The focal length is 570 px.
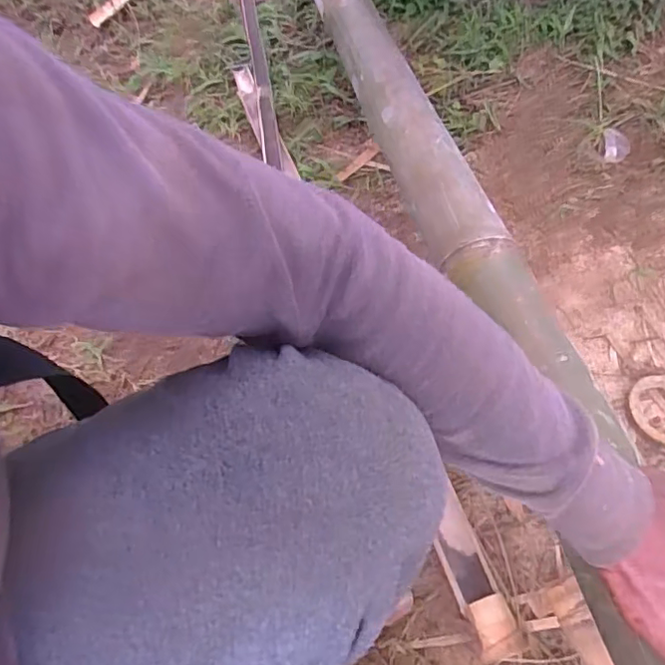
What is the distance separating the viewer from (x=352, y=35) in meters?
0.818

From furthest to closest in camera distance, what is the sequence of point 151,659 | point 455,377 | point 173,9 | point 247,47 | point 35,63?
point 173,9 > point 247,47 > point 455,377 > point 151,659 > point 35,63

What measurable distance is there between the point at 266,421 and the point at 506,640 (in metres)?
0.400

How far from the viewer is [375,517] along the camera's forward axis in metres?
0.220

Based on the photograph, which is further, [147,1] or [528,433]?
[147,1]

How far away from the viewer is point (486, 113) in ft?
3.068

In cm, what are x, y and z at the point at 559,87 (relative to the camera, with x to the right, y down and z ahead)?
(41.3, -44.5, 97.3)

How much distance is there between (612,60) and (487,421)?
0.961m

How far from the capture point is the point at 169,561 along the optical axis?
0.763ft

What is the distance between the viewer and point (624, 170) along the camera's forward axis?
0.833 meters

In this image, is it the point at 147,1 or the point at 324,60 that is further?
the point at 147,1

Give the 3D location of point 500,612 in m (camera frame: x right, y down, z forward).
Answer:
(0.151, 0.248, 0.512)

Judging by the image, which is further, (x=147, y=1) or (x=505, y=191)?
(x=147, y=1)

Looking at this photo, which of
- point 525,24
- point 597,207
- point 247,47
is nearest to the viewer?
point 597,207

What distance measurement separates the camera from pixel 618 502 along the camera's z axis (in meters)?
0.303

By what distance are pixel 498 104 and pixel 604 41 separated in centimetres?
23.6

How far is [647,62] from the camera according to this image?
97.1 centimetres

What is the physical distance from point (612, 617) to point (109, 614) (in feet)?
0.956

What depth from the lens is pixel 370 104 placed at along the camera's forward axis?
71.2 cm

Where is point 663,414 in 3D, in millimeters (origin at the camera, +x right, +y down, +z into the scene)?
(378, 93, 625)

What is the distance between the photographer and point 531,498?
1.013ft

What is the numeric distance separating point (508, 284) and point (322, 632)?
0.339 m

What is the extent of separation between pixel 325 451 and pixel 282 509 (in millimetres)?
26
